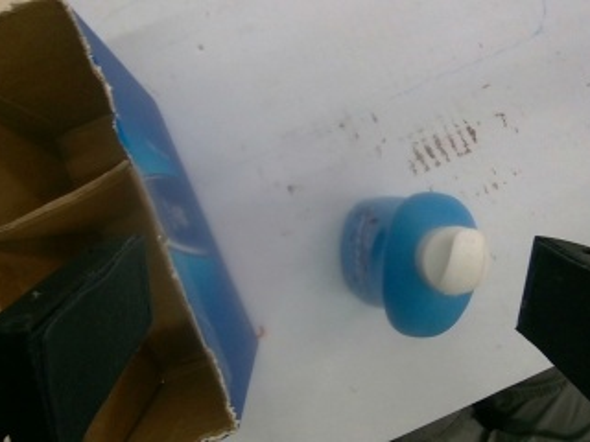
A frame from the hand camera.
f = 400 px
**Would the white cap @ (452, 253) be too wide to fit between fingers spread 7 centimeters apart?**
No

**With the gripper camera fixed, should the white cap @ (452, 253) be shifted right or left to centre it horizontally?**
left

